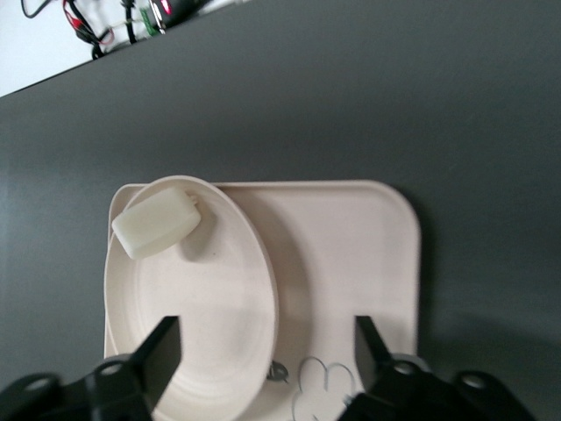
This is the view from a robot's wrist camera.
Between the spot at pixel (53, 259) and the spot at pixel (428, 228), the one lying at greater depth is the spot at pixel (53, 259).
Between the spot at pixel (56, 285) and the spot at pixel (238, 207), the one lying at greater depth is the spot at pixel (56, 285).
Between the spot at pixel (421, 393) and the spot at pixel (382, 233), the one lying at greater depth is the spot at pixel (382, 233).
